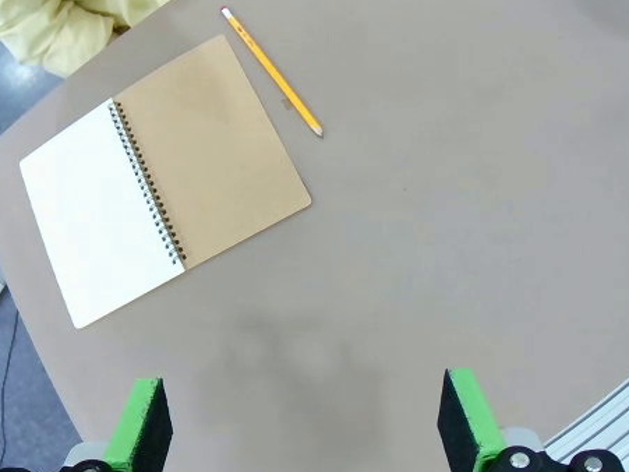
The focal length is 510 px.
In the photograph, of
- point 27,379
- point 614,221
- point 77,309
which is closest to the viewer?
point 614,221

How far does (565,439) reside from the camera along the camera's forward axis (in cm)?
54.5

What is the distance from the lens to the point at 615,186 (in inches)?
16.92

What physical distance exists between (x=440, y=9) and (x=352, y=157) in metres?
0.18

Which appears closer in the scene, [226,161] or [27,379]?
[226,161]

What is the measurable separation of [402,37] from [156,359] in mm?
405

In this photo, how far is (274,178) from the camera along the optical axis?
0.48 metres

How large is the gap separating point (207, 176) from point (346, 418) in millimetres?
267

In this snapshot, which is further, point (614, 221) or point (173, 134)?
point (173, 134)

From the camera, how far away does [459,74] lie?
0.46 metres

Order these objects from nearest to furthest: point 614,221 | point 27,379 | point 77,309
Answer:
point 614,221
point 77,309
point 27,379

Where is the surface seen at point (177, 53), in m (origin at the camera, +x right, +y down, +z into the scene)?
(-0.145, -0.196, 0.505)

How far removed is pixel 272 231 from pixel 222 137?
10.7cm

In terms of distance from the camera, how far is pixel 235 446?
46.0 centimetres

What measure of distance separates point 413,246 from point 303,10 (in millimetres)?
265

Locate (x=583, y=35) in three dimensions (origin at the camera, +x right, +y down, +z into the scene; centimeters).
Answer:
(28.3, -20.5, 44.5)

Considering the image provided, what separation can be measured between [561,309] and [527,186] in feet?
0.39

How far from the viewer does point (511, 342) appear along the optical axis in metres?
0.43

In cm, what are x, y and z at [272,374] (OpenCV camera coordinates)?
(-3.8, 13.0, 46.1)

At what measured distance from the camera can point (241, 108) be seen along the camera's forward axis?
0.49 m

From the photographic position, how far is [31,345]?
1.50 m

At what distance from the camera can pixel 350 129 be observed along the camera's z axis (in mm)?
471
